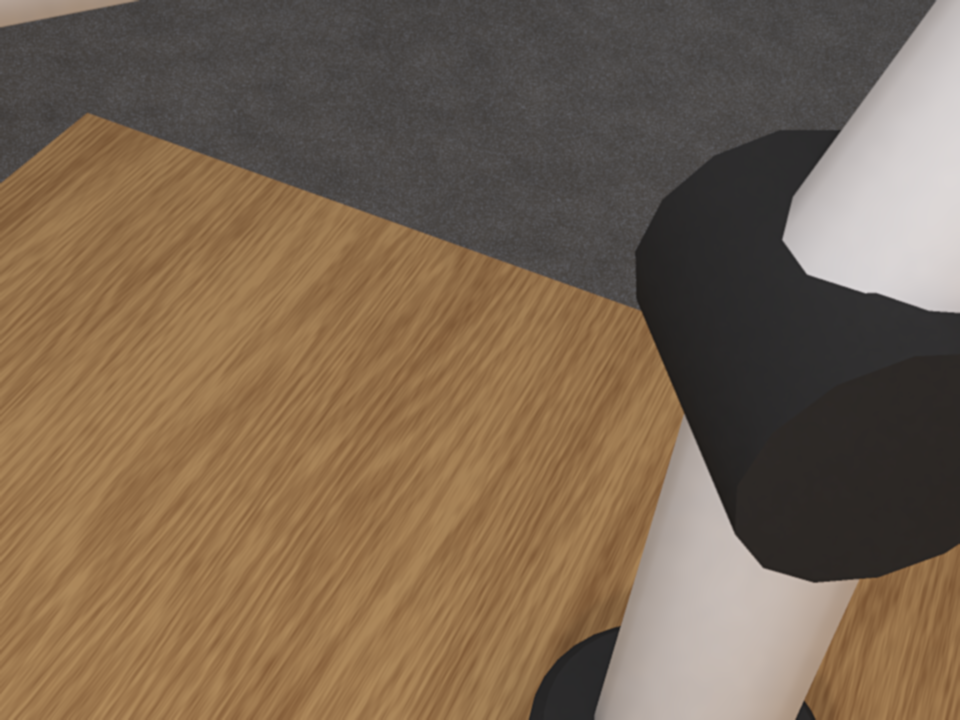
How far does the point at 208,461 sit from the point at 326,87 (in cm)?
142.2

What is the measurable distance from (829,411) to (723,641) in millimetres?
99

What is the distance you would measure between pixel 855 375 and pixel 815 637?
0.356 ft

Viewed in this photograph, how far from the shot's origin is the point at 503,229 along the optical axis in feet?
5.686

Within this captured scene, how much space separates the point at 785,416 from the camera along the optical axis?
290mm

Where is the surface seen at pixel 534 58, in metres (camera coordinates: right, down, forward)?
(0.075, -0.416, 2.027)

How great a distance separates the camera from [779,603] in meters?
0.354

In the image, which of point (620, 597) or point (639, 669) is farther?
point (620, 597)

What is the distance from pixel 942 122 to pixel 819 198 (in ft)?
0.108

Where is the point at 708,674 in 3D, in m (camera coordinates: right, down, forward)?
(0.059, 0.081, 0.377)

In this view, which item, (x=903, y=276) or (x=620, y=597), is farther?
(x=620, y=597)

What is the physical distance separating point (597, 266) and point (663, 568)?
1342 millimetres

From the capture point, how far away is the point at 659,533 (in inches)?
14.71

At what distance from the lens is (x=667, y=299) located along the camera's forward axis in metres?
0.337

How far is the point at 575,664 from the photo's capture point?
457 millimetres

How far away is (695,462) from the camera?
347 millimetres

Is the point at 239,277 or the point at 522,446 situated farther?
the point at 239,277

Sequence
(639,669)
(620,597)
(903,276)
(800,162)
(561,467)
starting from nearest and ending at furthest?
(903,276) → (800,162) → (639,669) → (620,597) → (561,467)

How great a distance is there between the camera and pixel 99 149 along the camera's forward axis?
68.3 cm

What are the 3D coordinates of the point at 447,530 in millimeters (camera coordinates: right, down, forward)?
(-12, 62, 537)

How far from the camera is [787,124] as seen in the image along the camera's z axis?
1.978 meters

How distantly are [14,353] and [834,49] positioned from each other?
1.774 m

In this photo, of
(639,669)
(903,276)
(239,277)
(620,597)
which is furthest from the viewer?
(239,277)
